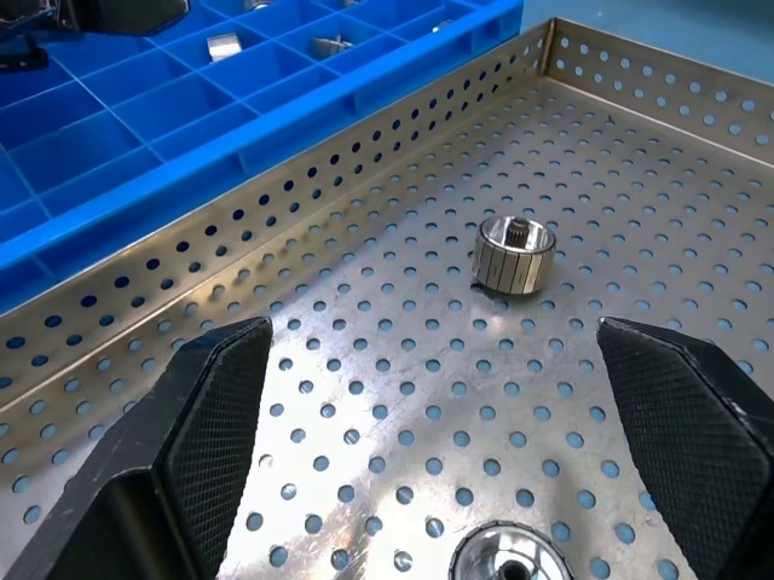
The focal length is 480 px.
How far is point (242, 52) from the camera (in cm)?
31.2
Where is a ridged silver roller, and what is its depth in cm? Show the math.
Location: (514, 247)
Edge pixels: (475, 248), (551, 263)
Span in pixels = √((551 - 475)² + (263 - 248)²) = 77 px
True span ≈ 3.4 cm
Depth = focal length × true span / span in pixels = 480 × 3.4 / 77 = 21.2 cm
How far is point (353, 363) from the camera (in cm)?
21.1
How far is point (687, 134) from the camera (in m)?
0.291
